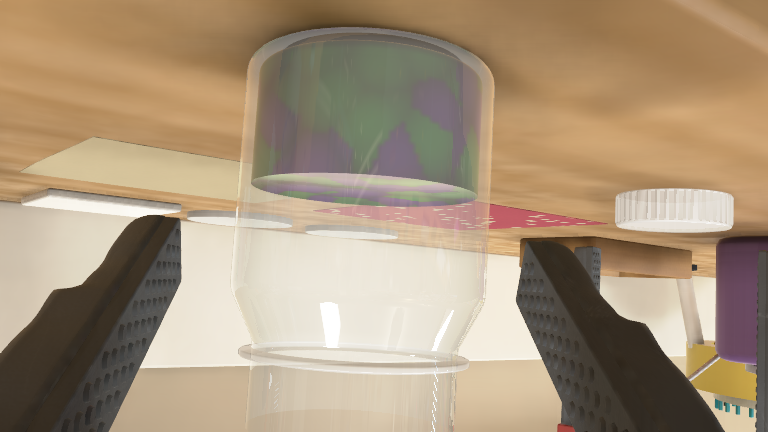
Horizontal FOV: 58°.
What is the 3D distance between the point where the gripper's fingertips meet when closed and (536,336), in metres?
0.046

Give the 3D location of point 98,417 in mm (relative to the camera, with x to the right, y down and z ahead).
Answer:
(-45, 31, 109)

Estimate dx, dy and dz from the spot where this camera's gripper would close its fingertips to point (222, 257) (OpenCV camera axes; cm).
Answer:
(-16.4, 3.3, 57.2)

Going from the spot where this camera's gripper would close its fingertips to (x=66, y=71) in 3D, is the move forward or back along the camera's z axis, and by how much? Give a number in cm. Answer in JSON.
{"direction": "forward", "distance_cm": 3.8}

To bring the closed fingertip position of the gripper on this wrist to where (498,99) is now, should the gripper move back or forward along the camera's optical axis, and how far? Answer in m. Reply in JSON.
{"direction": "forward", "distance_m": 0.041}

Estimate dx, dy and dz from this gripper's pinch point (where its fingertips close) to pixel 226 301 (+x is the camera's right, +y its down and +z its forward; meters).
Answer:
(-0.160, 0.080, 0.573)

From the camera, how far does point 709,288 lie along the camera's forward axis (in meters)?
1.338

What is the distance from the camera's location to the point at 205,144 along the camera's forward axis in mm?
306

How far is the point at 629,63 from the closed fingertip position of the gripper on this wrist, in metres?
0.082

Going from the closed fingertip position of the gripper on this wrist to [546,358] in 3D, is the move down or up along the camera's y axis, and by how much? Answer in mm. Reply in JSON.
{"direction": "down", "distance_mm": 19}

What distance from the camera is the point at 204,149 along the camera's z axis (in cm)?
31.8

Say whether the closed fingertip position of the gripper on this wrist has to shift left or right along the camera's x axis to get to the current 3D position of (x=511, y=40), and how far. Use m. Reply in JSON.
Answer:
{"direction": "right", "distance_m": 0.036}

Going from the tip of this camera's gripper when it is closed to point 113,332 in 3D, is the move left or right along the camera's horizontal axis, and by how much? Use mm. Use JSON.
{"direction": "left", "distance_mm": 37}

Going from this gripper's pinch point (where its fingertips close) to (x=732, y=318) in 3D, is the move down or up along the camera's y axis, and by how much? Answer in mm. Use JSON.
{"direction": "down", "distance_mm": 69}

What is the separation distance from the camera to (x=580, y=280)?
0.486 feet

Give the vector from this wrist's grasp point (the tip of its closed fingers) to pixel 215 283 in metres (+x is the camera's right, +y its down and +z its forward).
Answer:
(-0.170, 0.060, 0.566)

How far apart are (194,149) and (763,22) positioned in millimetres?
239

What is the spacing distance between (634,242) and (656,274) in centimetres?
4.7

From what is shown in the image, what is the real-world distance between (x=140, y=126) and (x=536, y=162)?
0.542 feet

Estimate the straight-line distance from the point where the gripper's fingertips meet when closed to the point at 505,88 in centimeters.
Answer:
6.9
